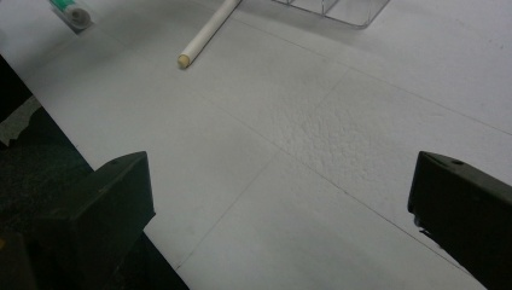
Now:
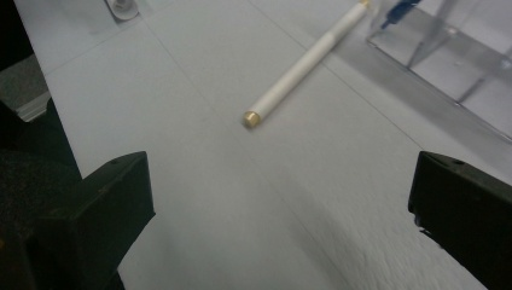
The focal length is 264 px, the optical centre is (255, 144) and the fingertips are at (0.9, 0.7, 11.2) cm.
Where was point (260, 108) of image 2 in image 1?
[189, 51]
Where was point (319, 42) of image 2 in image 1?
[223, 5]
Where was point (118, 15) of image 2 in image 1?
[76, 26]
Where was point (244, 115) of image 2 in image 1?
[178, 58]
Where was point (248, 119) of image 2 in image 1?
[180, 60]
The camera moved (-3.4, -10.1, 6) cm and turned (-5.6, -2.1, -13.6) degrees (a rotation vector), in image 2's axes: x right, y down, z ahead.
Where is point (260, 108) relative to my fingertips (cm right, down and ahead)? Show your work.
Same point in image 1: (189, 51)
Lens distortion: small
Without the rotation = (189, 51) rotated by (5.6, 2.1, 13.6) degrees = (224, 9)
Shift in y = 9 - 108 = -99 px
Pixels from centre = 9 - 144 = -135 px
Depth = (focal length × move down - pixels from centre × move ahead) / shift = (264 × (-10.1) - (-135) × 6) / (-99) = (-2666.4 - (-810)) / (-99) = -1856.4 / (-99) = 18.8 cm
Right of the camera = (x - centre x) × depth / focal length = (260 - 255) × 18.8 / 264 = 0.4 cm
Down from the camera = (y - centre y) × depth / focal length = (108 - 144) × 18.8 / 264 = -2.6 cm
Offset = (right, down, depth) - fingertips = (0.4, -2.6, 18.8) - (0.9, 0.7, 11.2) = (-0.5, -3.3, 7.6) cm
Is that point where the fingertips would close? no
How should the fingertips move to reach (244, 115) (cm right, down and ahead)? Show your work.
Same point in image 1: (178, 58)
Lens distortion: small
Without the rotation = (178, 58) rotated by (5.6, 2.1, 13.6) degrees = (212, 14)
Shift in y = 14 - 115 = -101 px
Pixels from centre = 14 - 144 = -130 px
Depth = (focal length × move down - pixels from centre × move ahead) / shift = (264 × (-10.1) - (-130) × 6) / (-101) = (-2666.4 - (-780)) / (-101) = -1886.4 / (-101) = 18.7 cm
Right of the camera = (x - centre x) × depth / focal length = (244 - 255) × 18.7 / 264 = -0.8 cm
Down from the camera = (y - centre y) × depth / focal length = (115 - 144) × 18.7 / 264 = -2.1 cm
Offset = (right, down, depth) - fingertips = (-0.8, -2.1, 18.7) - (0.9, 0.7, 11.2) = (-1.7, -2.8, 7.5) cm
Is that point where the fingertips would close? no
